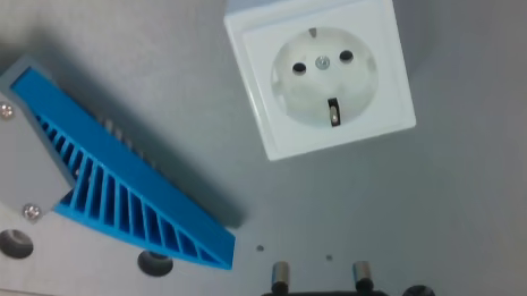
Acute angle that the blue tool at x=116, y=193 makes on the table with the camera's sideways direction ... 45°
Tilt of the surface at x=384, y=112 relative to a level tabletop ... 1°
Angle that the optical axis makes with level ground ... 63°
